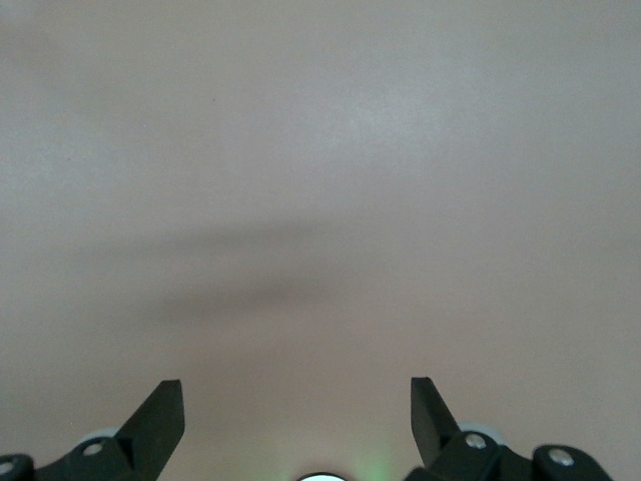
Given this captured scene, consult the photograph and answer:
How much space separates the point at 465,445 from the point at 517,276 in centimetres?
60.3

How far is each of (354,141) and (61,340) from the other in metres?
0.600

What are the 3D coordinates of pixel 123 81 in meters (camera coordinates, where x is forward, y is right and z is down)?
(0.585, -0.304, -0.244)

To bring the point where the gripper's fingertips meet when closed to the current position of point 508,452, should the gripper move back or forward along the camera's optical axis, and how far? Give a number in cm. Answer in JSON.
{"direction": "back", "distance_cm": 5.7}

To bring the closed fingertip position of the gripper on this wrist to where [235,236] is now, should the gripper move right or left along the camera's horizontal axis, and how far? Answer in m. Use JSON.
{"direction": "left", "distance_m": 0.131}

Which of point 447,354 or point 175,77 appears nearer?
point 175,77

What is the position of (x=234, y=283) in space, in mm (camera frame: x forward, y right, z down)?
(647, -147, 68)

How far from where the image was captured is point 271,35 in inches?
22.51

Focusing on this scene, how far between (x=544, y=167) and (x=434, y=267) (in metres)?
0.230

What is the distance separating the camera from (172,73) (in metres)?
0.583

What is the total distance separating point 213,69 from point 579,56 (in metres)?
0.546

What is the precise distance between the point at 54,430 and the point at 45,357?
14.3cm

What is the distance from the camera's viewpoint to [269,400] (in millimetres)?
684

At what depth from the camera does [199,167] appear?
0.611 metres

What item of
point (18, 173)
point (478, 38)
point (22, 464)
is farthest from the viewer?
point (18, 173)

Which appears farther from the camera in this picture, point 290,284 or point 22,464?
point 290,284

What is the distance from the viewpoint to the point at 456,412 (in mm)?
687

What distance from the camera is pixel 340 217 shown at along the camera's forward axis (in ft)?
2.049

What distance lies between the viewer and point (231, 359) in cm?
67.0

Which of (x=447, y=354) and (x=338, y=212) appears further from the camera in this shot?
(x=447, y=354)

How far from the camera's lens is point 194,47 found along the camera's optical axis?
0.575 meters

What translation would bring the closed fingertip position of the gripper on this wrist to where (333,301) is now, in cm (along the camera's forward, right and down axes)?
(48.7, 2.7, 3.9)

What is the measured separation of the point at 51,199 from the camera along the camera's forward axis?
622mm

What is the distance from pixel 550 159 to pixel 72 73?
0.747m

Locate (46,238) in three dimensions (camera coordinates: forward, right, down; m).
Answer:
(0.634, -0.457, -0.005)

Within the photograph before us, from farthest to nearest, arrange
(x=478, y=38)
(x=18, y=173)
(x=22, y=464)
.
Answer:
(x=18, y=173) → (x=478, y=38) → (x=22, y=464)

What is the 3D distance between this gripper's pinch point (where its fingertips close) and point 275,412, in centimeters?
58.3
